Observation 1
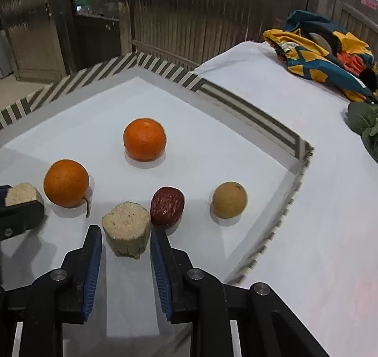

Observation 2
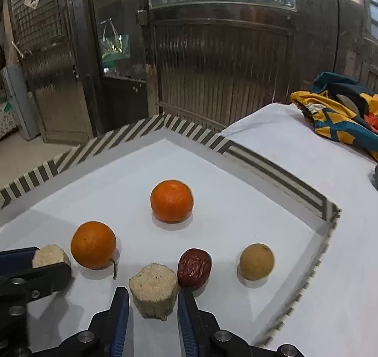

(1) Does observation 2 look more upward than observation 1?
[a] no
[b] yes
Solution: [b]
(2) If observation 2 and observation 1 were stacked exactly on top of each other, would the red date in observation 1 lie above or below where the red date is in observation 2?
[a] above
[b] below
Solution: [a]
